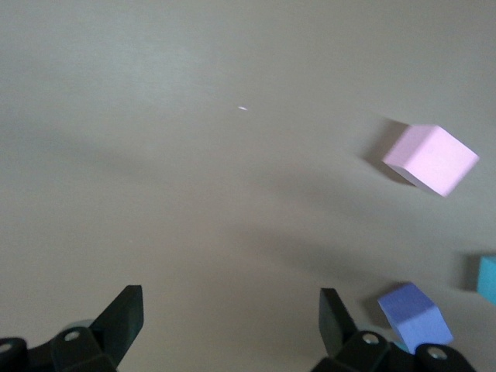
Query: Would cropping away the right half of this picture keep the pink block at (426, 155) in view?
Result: no
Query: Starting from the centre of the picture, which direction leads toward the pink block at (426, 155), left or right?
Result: right
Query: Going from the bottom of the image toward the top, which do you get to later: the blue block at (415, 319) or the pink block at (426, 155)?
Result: the pink block
